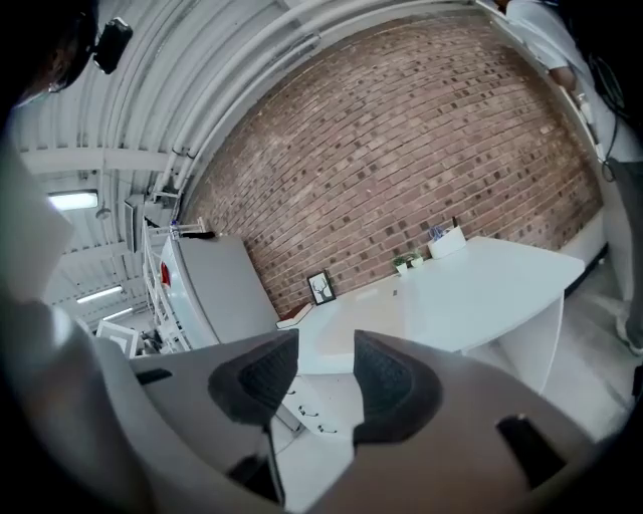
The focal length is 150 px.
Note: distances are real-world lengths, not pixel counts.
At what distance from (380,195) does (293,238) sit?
2.023 feet

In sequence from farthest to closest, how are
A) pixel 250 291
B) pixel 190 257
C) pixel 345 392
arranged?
pixel 250 291, pixel 190 257, pixel 345 392

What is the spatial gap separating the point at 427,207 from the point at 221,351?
91.7 centimetres

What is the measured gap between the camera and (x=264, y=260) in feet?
3.88

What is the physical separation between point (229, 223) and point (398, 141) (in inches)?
58.73

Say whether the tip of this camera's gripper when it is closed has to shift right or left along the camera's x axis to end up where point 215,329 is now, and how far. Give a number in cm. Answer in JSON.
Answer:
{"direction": "left", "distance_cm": 61.9}

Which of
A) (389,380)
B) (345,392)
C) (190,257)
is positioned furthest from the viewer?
(190,257)

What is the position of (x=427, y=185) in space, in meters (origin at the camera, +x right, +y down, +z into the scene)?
(0.544, -0.373, 0.666)

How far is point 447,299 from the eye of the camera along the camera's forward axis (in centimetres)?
35.1

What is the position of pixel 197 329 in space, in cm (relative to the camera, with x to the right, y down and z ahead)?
(-77.8, 45.4, 72.2)

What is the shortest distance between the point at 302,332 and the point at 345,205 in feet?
2.37

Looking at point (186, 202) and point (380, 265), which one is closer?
point (380, 265)

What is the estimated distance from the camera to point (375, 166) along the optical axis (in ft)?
2.47

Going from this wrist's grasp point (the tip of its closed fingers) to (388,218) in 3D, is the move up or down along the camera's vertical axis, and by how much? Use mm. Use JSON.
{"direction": "up", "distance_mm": 259}

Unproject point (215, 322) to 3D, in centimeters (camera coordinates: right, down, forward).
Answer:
(-63.5, 39.1, 74.0)

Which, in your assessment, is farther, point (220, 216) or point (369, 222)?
point (220, 216)

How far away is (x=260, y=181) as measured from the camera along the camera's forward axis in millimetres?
1077

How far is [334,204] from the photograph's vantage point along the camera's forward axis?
885 millimetres

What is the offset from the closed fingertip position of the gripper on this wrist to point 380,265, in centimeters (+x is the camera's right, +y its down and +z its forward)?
(33.0, 0.1, 73.4)

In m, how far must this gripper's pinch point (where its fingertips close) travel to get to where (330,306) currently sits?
0.79

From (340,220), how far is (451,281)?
648mm

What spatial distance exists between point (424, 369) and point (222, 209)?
173.3 centimetres

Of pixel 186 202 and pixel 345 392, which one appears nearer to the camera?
pixel 345 392

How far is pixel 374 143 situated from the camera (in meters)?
0.73

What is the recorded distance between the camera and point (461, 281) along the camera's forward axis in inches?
14.85

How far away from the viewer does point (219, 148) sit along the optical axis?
1.24 m

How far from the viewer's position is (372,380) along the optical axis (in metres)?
0.08
